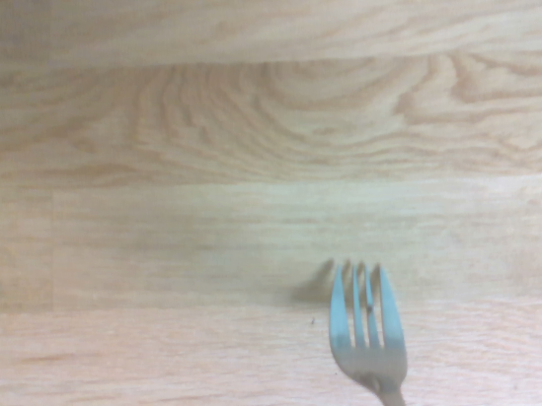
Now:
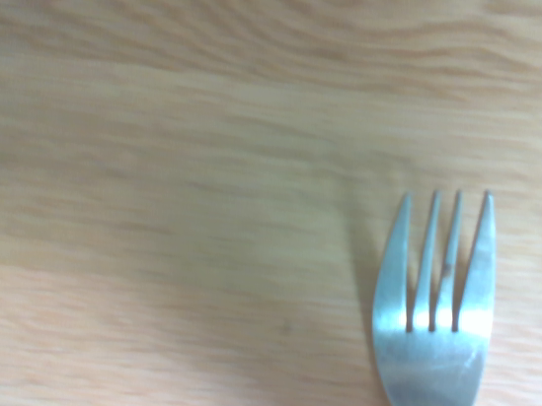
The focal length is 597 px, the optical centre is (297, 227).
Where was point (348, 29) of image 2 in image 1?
[328, 146]
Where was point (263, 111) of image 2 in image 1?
[285, 199]
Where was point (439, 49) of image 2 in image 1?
[382, 150]
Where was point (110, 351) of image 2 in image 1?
[213, 350]
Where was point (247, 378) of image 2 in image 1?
[296, 357]
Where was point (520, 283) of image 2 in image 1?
[451, 279]
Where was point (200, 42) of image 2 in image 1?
[245, 165]
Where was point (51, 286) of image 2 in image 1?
[176, 316]
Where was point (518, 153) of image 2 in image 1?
[438, 203]
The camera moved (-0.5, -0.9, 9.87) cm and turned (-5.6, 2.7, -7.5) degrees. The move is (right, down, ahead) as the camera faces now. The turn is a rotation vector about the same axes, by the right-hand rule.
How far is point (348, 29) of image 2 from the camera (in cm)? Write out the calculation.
Match in image 1: (328, 146)
Lens distortion: small
Corrected for the turn = (328, 146) rotated by (5.6, -2.7, 7.5) degrees = (315, 89)
Parallax in y = 89 - 29 = 60 px
Pixels from centre = 89 - 227 = -138 px
Depth = (focal length * move down - pixels from centre * move ahead) / parallax = (597 * (-0.9) - (-138) * 9.87) / 60 = (-537.3 - (-1362.06)) / 60 = 824.76 / 60 = 13.7 cm
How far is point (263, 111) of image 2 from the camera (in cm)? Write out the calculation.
Match in image 1: (285, 199)
Lens distortion: small
Corrected for the turn = (285, 199) rotated by (5.6, -2.7, 7.5) degrees = (264, 137)
Parallax in y = 137 - 111 = 26 px
Pixels from centre = 137 - 227 = -90 px
Depth = (focal length * move down - pixels from centre * move ahead) / parallax = (597 * (-0.9) - (-90) * 9.87) / 26 = (-537.3 - (-888.3)) / 26 = 351 / 26 = 13.5 cm
